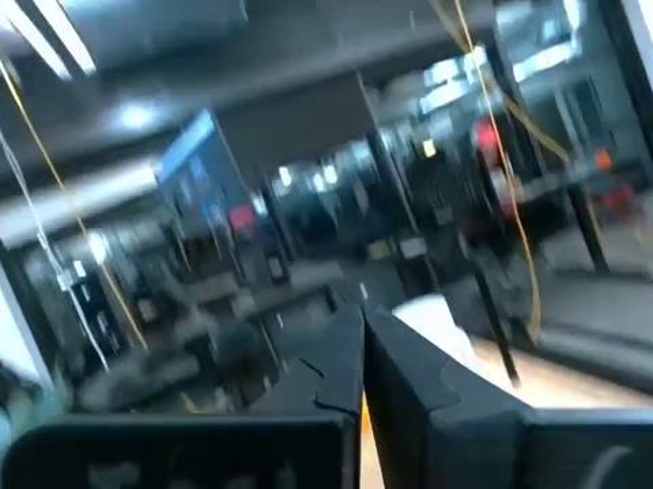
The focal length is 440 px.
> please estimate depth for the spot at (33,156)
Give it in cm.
314.9 cm
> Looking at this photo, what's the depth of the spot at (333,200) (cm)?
364.4 cm
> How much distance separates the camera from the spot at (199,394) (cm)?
102.1 cm
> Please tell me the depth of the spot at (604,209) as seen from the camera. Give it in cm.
382.3 cm
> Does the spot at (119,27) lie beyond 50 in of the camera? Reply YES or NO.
YES
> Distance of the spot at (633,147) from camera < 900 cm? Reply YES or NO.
YES
